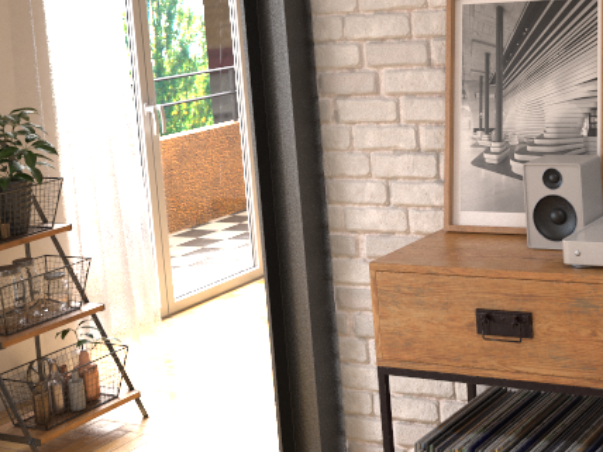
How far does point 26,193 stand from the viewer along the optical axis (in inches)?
183

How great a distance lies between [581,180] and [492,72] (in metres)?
0.42

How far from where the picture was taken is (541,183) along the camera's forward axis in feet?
8.72

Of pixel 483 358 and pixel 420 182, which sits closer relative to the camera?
pixel 483 358

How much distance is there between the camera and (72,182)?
17.3ft

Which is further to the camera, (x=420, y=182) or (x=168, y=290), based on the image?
(x=168, y=290)

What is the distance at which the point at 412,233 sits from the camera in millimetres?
3193

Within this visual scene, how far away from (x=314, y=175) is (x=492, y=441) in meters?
0.91

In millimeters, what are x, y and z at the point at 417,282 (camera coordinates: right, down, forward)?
(247, 120, 2668)

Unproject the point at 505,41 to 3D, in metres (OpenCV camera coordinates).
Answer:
(0.47, -0.43, 2.87)

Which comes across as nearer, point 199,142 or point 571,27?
point 571,27

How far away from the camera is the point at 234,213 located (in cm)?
667

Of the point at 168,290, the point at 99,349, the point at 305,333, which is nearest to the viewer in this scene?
the point at 305,333

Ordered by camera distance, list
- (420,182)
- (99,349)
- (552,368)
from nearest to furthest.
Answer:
(552,368), (420,182), (99,349)

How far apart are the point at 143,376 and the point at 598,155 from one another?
306 cm

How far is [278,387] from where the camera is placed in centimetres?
342

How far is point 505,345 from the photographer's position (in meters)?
2.58

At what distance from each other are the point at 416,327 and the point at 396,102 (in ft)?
2.25

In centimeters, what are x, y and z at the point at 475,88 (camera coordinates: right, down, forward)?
(41, -32, 292)

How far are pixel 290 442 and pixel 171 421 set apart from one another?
1380 millimetres

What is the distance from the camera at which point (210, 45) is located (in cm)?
643

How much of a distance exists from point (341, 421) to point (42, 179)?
179 cm

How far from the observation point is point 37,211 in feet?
16.3
